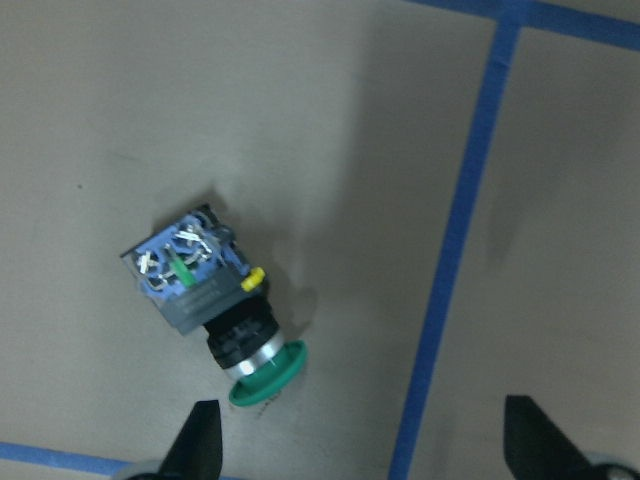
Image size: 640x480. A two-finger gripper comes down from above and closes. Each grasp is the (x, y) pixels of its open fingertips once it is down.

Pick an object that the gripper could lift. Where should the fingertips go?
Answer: [[162, 348], [299, 228]]

